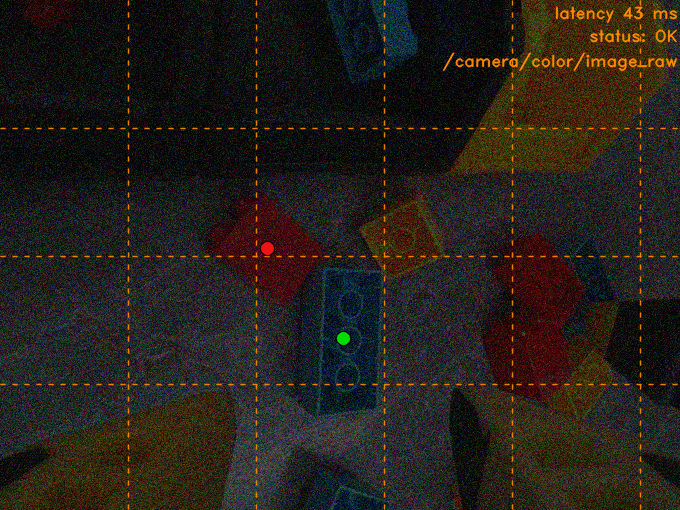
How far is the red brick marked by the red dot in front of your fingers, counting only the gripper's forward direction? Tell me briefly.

Close to 8.9 cm.

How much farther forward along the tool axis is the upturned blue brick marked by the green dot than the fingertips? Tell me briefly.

Looks like 8.7 cm.

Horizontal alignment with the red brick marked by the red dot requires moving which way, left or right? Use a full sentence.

For the red brick marked by the red dot, it's left.

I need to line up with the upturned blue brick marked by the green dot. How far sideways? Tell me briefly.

0.1 cm right or so.

